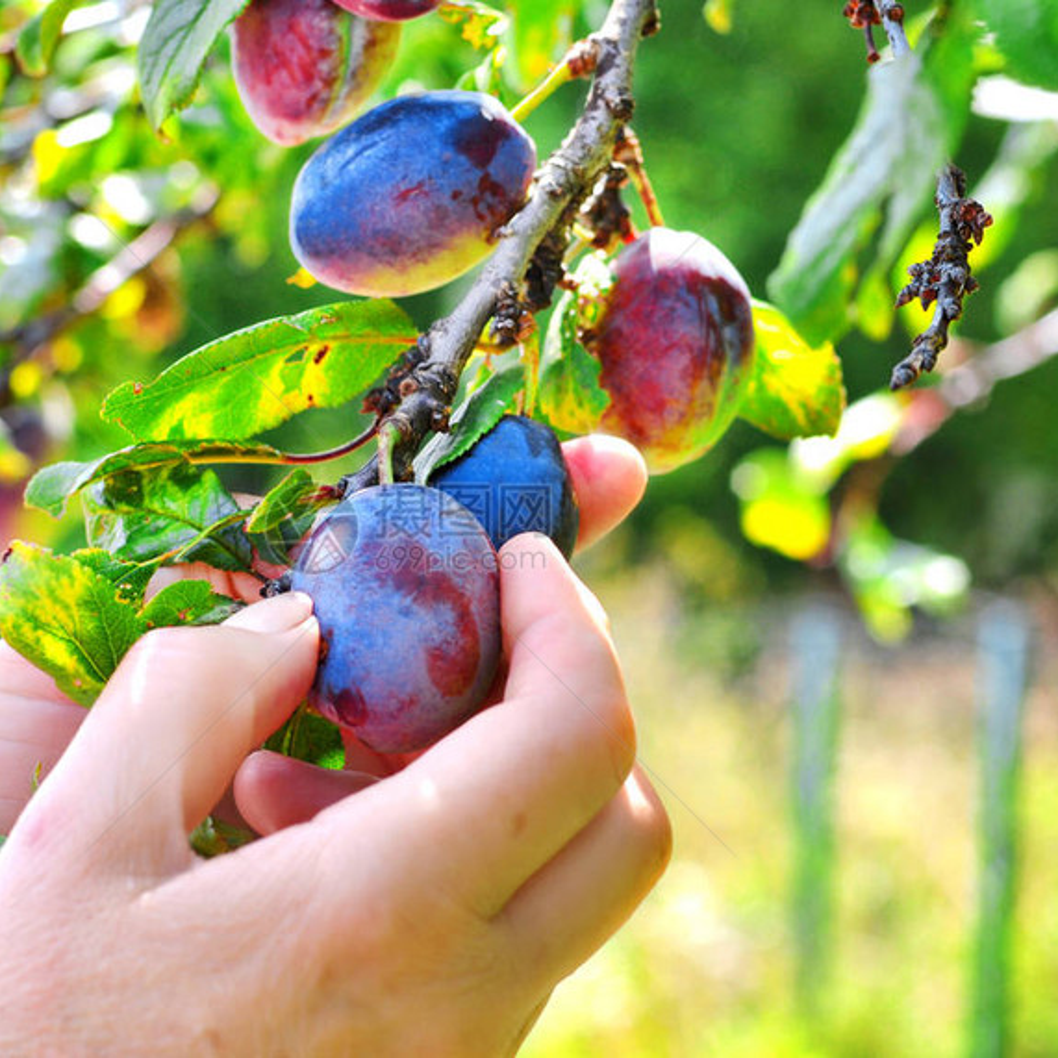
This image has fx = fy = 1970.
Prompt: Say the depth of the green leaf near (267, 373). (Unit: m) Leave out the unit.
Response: 0.385

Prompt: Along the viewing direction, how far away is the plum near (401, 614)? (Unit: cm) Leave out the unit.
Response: 33.5

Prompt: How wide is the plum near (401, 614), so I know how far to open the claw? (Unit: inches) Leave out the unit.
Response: 1.2

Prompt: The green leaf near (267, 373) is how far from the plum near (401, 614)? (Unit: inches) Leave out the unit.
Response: 2.8

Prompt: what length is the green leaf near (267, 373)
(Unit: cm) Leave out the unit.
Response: 6.3

